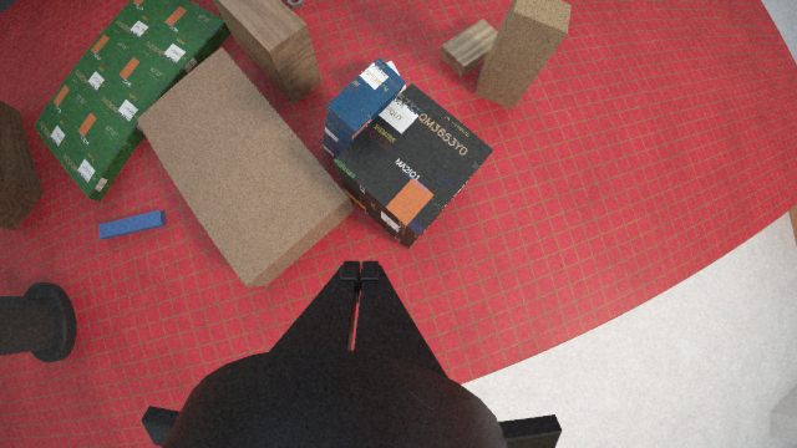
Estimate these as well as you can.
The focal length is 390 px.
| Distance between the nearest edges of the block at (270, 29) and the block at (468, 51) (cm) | 12.0cm |
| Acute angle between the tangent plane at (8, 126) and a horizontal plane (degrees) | 90 degrees |
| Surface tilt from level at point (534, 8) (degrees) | 0 degrees |
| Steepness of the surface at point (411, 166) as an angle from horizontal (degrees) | 0 degrees |
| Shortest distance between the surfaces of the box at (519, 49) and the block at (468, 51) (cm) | 0.6cm |
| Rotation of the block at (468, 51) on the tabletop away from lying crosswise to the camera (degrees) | 41 degrees |
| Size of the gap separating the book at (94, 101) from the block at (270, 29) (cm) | 1.6cm |
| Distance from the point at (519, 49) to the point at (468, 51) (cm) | 8.9cm |
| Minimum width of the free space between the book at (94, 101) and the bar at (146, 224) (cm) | 2.8cm |
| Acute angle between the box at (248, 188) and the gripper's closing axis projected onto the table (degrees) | 50 degrees |
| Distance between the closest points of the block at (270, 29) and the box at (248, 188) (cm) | 2.0cm |
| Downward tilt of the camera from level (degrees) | 81 degrees |
